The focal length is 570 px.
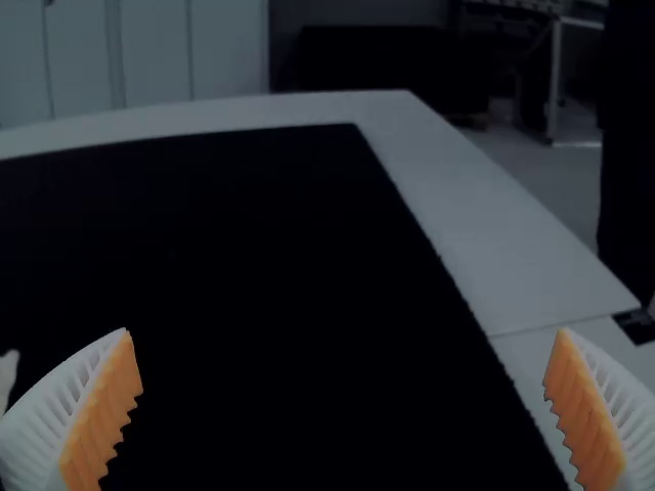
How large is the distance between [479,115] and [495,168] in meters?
2.82

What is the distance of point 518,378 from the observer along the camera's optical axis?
39.6 centimetres

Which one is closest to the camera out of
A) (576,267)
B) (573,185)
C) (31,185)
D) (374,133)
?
(576,267)

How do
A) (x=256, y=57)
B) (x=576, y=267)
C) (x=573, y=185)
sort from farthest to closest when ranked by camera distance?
(x=256, y=57) > (x=573, y=185) > (x=576, y=267)

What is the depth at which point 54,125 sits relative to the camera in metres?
0.98

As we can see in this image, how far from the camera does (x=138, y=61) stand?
10.453 feet

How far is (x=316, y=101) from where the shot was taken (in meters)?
1.03

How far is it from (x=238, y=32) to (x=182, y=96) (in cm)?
55.1

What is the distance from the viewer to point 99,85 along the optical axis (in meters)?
3.21

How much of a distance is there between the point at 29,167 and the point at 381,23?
3.57 metres

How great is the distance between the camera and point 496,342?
43.5cm

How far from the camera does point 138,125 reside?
3.041ft

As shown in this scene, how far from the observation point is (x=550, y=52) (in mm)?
2880

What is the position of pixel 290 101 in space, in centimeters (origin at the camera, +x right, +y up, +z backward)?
(-8.4, 28.9, -102.9)

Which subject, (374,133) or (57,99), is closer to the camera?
(374,133)

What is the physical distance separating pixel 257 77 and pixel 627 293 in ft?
10.46

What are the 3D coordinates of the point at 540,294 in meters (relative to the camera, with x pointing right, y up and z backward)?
(0.190, -0.035, -0.491)

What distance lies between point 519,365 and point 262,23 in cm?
322.4

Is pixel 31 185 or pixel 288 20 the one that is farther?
pixel 288 20

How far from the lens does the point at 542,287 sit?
0.50 metres

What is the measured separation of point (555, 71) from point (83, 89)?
114.72 inches

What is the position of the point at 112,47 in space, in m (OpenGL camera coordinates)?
(-1.412, 1.321, -3.094)
